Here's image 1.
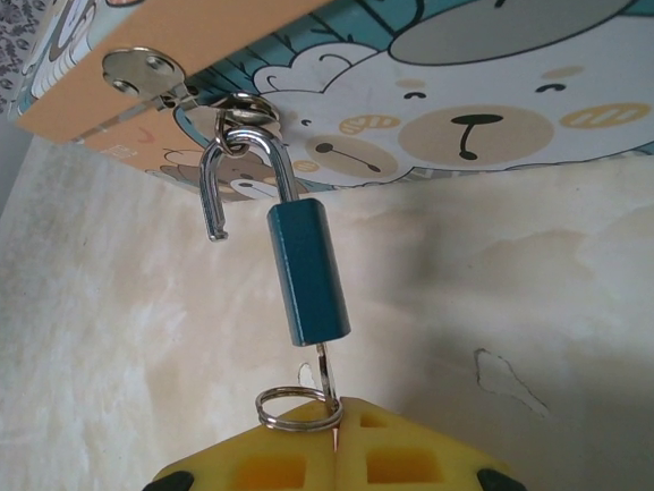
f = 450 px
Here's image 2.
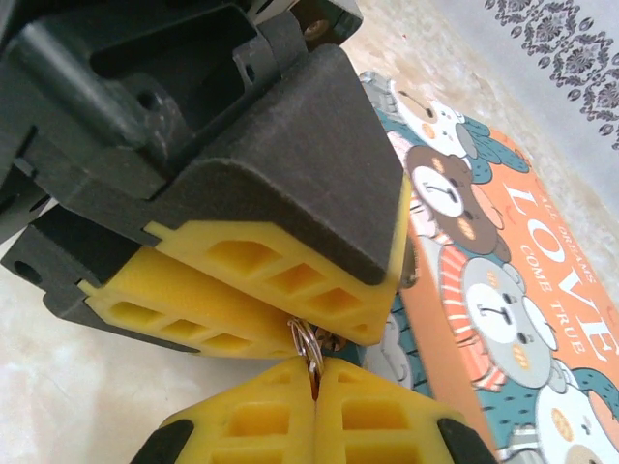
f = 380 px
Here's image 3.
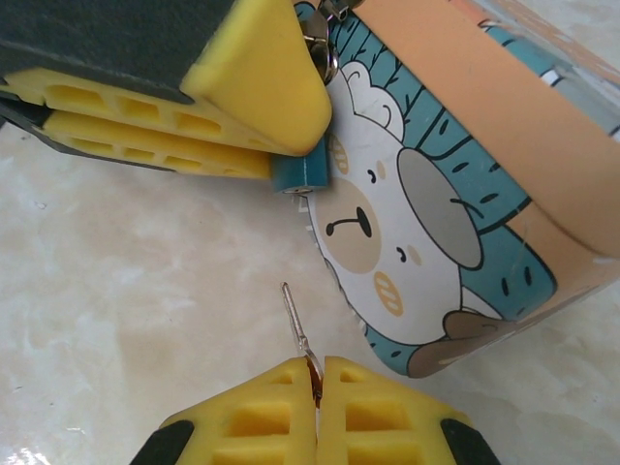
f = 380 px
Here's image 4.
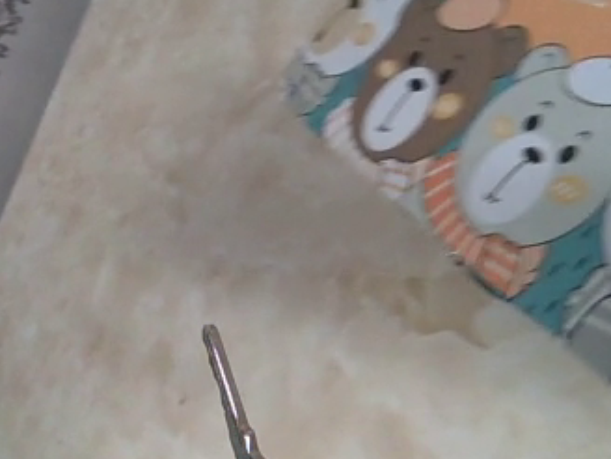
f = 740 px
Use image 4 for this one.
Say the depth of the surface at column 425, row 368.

26.2 cm

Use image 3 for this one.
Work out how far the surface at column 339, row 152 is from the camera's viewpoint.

10.6 cm

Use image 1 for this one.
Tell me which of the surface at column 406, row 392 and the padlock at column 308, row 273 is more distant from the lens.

the surface at column 406, row 392

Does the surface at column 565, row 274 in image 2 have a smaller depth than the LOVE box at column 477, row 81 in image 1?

no

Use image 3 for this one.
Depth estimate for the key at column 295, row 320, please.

16.2 cm

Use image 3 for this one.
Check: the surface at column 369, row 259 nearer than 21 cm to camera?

yes

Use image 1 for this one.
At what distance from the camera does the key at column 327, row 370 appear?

8.7 cm

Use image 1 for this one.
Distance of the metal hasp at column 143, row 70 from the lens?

8.2 cm

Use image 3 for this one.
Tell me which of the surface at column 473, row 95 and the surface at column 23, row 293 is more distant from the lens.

the surface at column 23, row 293

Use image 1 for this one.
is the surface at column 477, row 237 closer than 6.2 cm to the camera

no

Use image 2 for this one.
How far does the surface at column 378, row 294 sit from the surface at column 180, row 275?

4.1 cm

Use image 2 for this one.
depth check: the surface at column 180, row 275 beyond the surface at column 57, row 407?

no

